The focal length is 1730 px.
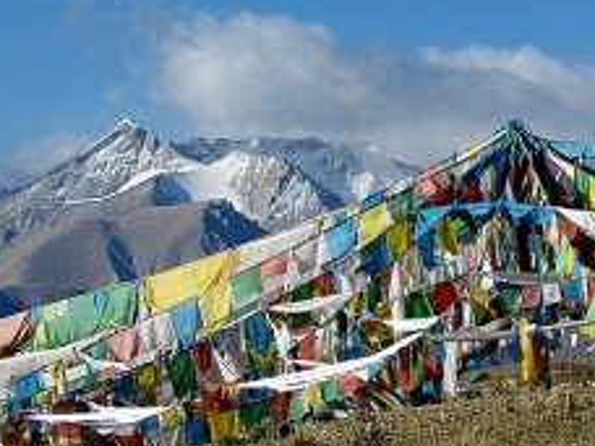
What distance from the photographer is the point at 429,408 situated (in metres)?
33.2

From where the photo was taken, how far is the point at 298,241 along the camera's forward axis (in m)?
41.5

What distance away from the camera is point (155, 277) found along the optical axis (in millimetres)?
46566

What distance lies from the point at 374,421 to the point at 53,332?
63.5ft

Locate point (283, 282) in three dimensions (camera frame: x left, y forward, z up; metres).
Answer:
(0.33, 39.75, -1.38)

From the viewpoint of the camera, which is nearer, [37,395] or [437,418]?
[437,418]

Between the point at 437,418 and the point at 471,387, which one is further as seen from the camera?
the point at 471,387

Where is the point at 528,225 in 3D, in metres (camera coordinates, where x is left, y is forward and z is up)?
(-5.44, 40.53, -0.06)

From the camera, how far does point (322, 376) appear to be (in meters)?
34.7

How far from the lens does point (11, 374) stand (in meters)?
46.7

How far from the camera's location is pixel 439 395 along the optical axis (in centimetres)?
3658

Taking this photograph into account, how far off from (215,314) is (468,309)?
599 cm

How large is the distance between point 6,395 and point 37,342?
8.74m

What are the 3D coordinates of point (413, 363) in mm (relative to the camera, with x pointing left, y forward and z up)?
(-2434, 36092, -2955)

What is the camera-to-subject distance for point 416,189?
4222 centimetres

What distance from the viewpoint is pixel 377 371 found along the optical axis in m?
35.0

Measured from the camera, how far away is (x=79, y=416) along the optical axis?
114 feet

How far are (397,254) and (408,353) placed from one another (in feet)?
12.3

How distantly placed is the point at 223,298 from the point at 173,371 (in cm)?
395

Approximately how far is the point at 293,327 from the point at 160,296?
905cm

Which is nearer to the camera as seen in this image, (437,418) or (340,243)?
(437,418)
